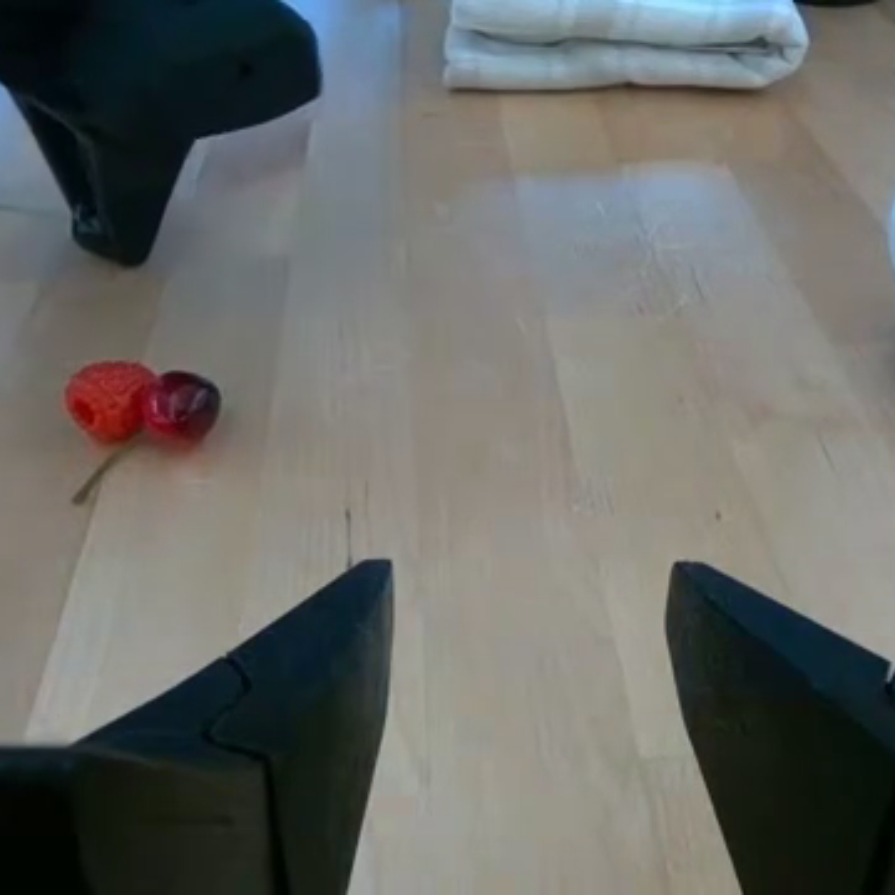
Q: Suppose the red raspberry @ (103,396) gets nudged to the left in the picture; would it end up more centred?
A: No
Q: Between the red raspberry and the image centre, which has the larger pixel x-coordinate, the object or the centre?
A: The centre
